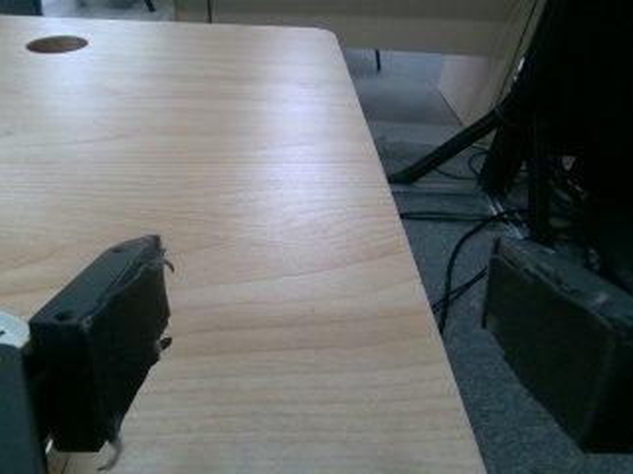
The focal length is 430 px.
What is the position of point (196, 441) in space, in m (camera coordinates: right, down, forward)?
(-0.033, 0.056, 0.116)

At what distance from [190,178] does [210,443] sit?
13.5 cm

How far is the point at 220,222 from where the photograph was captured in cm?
18.9

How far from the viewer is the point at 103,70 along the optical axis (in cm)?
31.8

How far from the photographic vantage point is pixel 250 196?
20.6 centimetres

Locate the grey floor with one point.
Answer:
(467, 326)

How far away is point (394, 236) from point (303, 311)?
0.060m

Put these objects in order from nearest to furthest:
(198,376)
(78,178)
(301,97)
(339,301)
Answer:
(198,376) < (339,301) < (78,178) < (301,97)

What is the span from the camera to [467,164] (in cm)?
135.9

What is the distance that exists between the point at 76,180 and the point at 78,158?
0.021 meters

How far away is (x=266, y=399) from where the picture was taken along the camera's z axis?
12.8cm

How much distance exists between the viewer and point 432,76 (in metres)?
1.792

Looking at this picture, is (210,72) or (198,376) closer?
(198,376)

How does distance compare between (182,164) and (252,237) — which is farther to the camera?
(182,164)

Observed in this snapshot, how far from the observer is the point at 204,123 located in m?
0.261

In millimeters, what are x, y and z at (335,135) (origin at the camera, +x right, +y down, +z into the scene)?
(11, -61, 261)

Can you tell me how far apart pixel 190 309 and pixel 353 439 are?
0.070 meters

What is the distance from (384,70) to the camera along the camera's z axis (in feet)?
5.949
